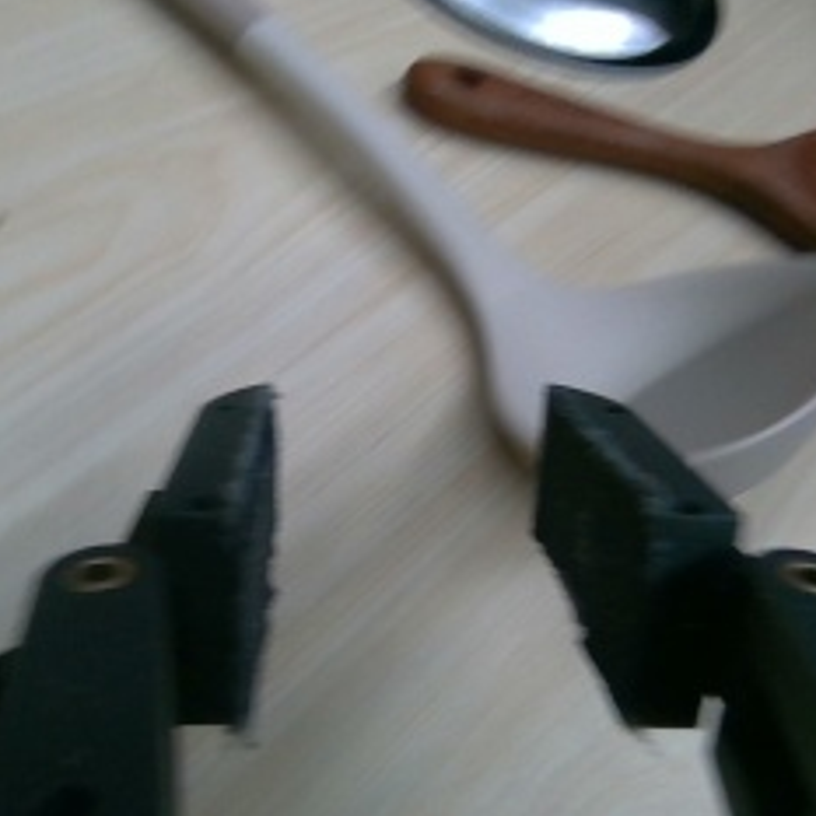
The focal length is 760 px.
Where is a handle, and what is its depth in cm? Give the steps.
Location: (464, 96)
Endpoints: (408, 82), (731, 175)
Apparent size = √((731 − 408)² + (175 − 82)²) = 336 px
Real size ≈ 10.3 cm
Depth = focal length × real size / apparent size = 760 × 10.3 / 336 = 23.3 cm
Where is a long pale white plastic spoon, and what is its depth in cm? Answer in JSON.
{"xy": [726, 348], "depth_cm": 18.8}
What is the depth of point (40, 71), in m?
0.21
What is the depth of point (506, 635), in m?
0.16
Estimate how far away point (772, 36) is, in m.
0.30
